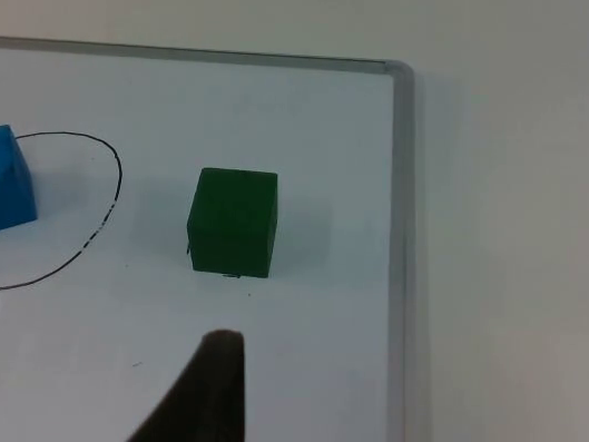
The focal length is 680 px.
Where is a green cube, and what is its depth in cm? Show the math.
Location: (232, 227)
Edges: (227, 274), (236, 170)
Apparent size = sqrt((236 - 227)^2 + (274 - 170)^2) = 104 px
Physical size: about 6.6 cm
Depth = focal length * physical size / apparent size = 680 * 6.6 / 104 = 43.2 cm
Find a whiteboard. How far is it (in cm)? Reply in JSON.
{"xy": [68, 357], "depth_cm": 39.5}
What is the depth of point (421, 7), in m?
0.626
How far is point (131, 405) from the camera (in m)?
0.375
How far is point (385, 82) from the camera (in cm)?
55.5
